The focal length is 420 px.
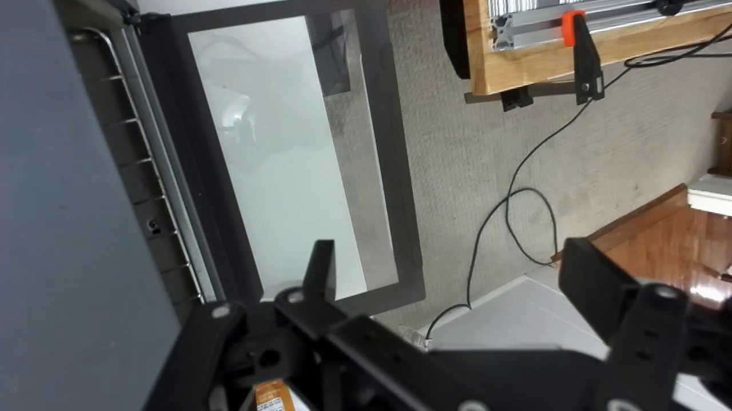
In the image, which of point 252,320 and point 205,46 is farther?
point 205,46

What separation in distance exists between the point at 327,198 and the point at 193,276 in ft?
0.396

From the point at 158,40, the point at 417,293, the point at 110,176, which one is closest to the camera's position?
the point at 110,176

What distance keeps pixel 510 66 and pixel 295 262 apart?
36.1cm

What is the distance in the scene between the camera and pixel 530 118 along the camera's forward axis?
152.0 cm

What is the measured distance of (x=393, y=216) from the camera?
1.218 feet

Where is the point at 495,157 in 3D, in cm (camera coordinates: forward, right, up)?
(148.9, 44.8, 18.0)

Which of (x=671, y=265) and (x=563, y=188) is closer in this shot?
(x=563, y=188)

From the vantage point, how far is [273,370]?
11.4 centimetres

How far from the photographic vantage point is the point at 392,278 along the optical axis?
390 mm

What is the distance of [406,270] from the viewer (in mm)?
389

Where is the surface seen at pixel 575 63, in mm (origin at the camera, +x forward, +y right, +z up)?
(501, 246, 174)

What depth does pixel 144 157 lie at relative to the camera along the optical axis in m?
0.291

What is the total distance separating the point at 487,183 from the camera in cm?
150.2

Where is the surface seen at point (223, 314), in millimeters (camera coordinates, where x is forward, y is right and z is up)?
(105, -36, -27)

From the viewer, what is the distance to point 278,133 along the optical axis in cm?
33.1

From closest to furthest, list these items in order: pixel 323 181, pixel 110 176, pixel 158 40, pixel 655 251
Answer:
pixel 110 176, pixel 158 40, pixel 323 181, pixel 655 251

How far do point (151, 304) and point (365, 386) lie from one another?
4.34 inches

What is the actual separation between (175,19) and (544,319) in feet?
4.928

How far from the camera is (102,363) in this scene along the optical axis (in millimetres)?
157

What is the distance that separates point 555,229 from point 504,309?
1.382 feet

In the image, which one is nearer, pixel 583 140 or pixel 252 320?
pixel 252 320

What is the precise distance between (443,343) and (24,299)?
4.727 feet
